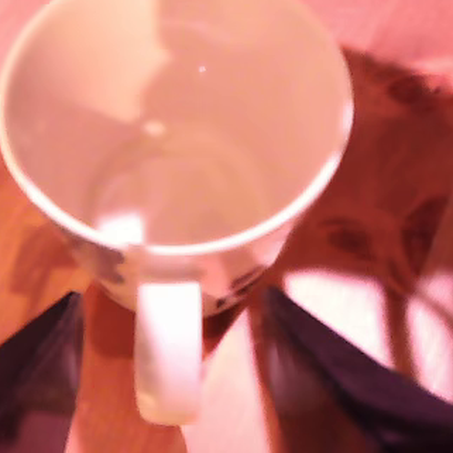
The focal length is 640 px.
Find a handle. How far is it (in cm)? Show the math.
Position in the image: (170, 306)
Edge pixels: (167, 282), (167, 424)
Apparent size = 424 - 282 = 142 px
Actual size ≈ 3.2 cm
Distance from the camera = focal length × actual size / apparent size = 640 × 3.2 / 142 = 14.4 cm
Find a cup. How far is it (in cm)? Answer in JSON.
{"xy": [175, 95], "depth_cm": 20.4}
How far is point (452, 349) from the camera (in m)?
0.199
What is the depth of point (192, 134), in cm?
21.9
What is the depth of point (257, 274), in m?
0.176
